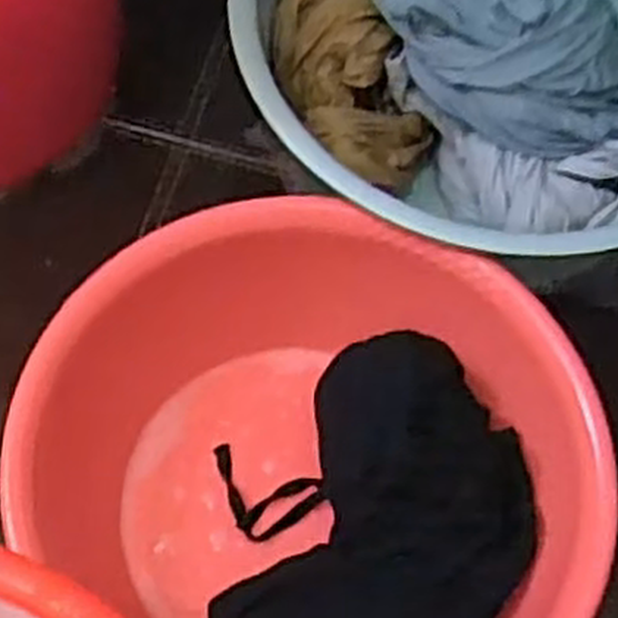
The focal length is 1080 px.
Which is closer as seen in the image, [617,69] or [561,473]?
[561,473]

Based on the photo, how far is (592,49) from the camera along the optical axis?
759 millimetres

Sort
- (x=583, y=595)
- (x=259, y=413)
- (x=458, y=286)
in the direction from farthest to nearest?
(x=259, y=413)
(x=458, y=286)
(x=583, y=595)

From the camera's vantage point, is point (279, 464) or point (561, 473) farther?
point (279, 464)

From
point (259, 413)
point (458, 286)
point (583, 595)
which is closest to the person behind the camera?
point (583, 595)

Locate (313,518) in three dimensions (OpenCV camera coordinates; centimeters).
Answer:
(0.3, 14.8, 75.4)

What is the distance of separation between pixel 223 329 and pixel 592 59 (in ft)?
1.01

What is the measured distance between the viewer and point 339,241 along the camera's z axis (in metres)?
0.72

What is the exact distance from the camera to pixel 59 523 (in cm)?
64.1

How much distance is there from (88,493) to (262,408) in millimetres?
162

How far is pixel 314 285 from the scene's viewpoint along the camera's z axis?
2.395ft

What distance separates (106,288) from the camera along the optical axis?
67.5 cm

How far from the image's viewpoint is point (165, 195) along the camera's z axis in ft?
2.81

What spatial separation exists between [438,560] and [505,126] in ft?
0.95

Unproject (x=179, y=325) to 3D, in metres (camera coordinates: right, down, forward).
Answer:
(-0.085, 0.011, 0.708)

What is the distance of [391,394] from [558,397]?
108 mm

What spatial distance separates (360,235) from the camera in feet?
2.36

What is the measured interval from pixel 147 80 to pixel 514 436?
0.75 metres

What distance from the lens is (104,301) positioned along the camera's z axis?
673mm

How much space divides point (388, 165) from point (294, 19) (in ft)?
0.42

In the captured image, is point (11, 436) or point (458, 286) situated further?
point (458, 286)

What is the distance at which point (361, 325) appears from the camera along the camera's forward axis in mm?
740

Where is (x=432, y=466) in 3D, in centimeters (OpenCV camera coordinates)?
(8.0, 10.3, 70.8)
